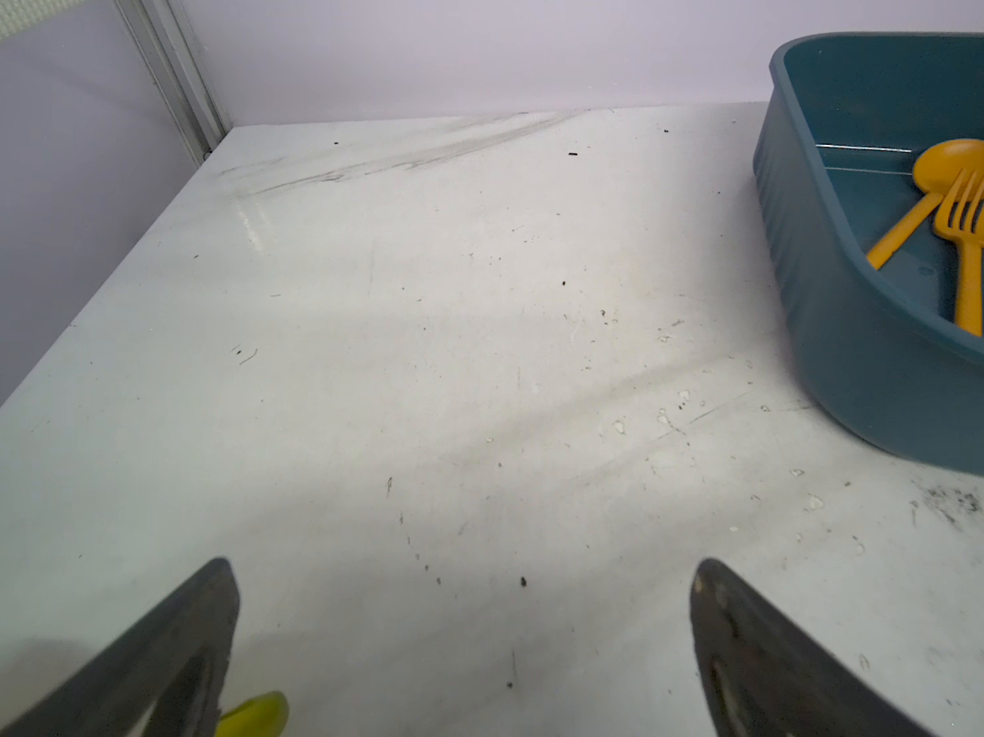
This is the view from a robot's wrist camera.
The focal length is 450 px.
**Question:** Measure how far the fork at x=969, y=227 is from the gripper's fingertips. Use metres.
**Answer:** 0.323

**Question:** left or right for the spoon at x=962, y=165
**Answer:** right

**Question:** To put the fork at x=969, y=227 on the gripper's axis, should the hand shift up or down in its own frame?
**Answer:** up

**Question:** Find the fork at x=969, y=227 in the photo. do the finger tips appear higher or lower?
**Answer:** lower

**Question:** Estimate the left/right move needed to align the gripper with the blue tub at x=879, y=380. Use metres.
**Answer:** right: 0.138

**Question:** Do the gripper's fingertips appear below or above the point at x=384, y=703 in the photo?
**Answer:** above

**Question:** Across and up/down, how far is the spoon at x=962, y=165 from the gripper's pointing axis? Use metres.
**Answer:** right: 0.290; up: 0.051

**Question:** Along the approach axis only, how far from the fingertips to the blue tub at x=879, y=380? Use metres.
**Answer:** 0.063

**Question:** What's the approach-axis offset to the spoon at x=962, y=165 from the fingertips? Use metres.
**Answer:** 0.207

